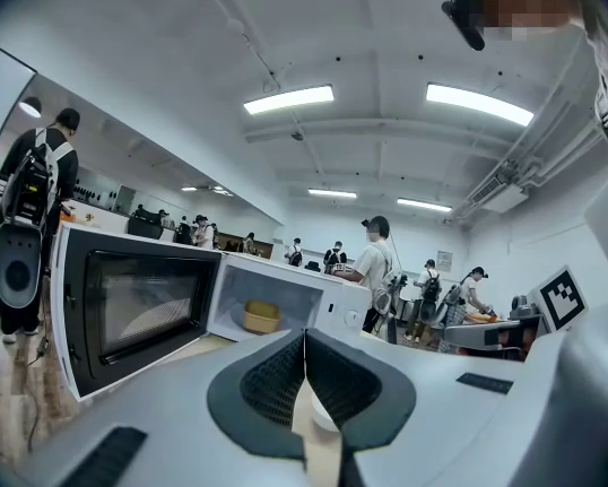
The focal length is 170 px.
- Calculate the distance from the point at 245,224 to the point at 271,197. Give it in meters.
- 1.1 metres
- What distance separates the point at 293,166 from the camera? Give it in meters.
- 4.2 metres
- 1 metre: is the point at 453,180 farther than that from the camera? Return a boolean.
- true
- distance from camera to the point at 416,215? Give it in meters.
- 4.6 metres
